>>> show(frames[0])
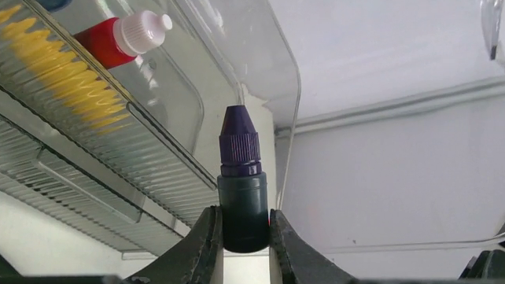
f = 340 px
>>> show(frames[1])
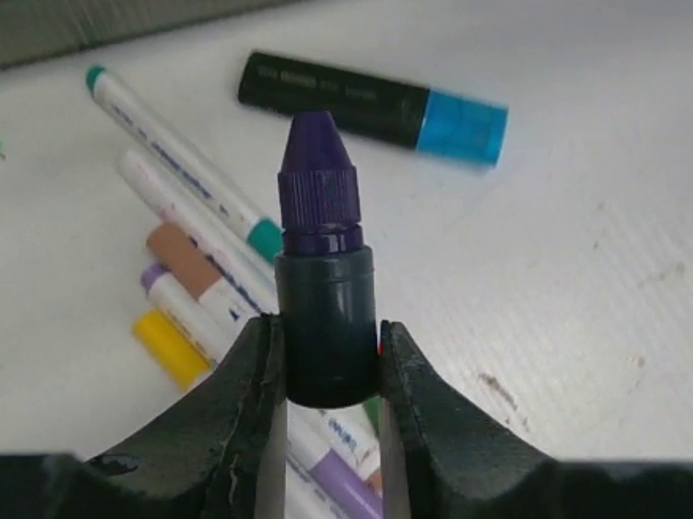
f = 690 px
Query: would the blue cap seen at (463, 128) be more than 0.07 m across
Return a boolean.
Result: False
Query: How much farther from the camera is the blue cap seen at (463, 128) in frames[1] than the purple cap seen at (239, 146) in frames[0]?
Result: 0.135 m.
